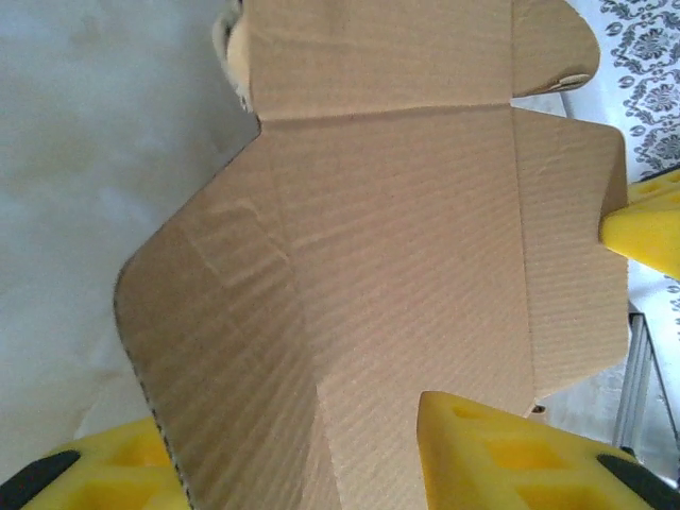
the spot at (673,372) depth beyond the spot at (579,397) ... 230 mm
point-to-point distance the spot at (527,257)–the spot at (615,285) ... 55 mm
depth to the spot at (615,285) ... 198 mm
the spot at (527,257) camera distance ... 181 mm
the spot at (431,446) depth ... 82 mm
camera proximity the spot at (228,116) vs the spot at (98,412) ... the spot at (98,412)
